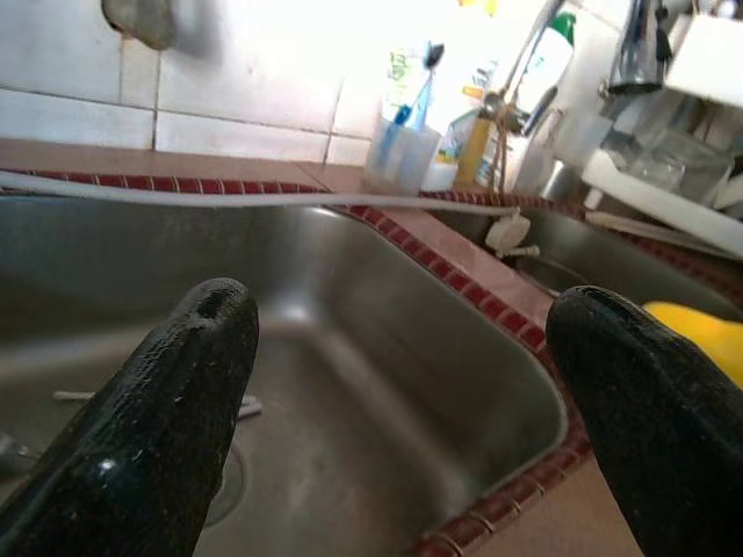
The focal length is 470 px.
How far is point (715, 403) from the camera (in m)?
0.062
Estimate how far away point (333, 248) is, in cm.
46.6
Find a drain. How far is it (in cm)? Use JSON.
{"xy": [228, 496], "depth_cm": 33.5}
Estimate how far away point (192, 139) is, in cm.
44.2
